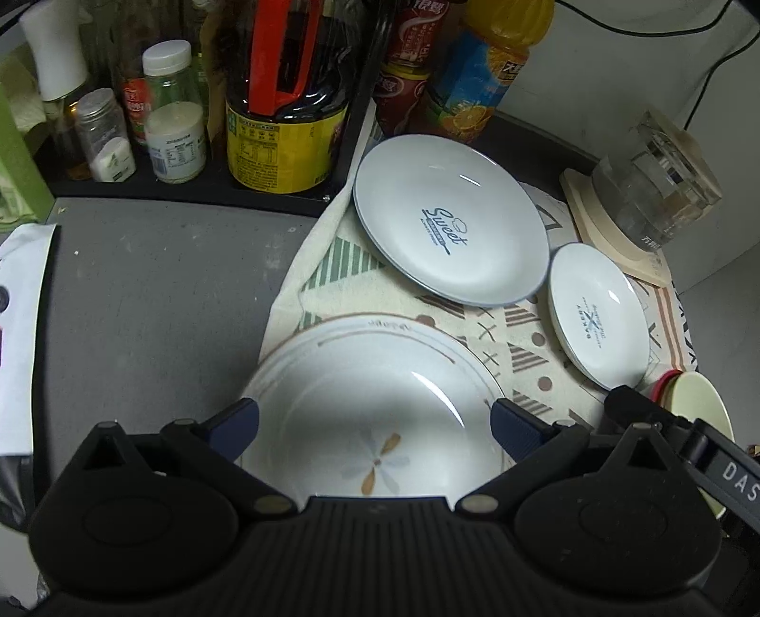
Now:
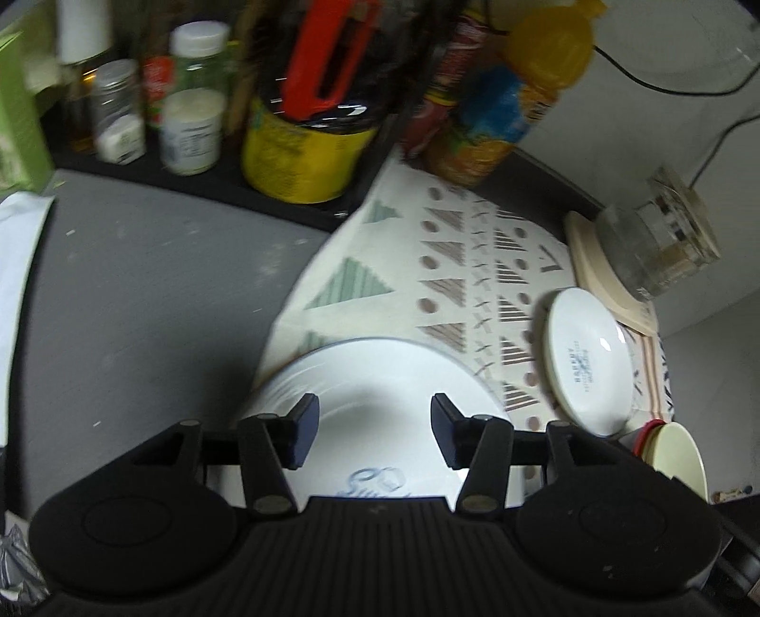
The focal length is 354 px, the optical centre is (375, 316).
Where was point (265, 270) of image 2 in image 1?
[264, 261]
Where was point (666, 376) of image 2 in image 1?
[686, 327]
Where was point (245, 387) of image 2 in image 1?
[250, 370]
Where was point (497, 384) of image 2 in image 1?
[503, 346]
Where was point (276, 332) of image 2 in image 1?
[273, 317]
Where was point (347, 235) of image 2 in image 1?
[334, 217]
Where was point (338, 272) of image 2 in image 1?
[329, 253]
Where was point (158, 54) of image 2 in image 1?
[133, 77]
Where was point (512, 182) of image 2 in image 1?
[501, 146]
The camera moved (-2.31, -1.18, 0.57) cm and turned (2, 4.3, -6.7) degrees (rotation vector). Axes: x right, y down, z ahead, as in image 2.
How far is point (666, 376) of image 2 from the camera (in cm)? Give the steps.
Match in image 1: (686, 327)
Lens distortion: too large to triangulate
Depth by eye ≈ 44.9 cm
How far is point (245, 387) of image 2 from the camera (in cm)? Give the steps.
Match in image 1: (250, 370)
Lens distortion: too large to triangulate
Depth by eye ≈ 22.4 cm
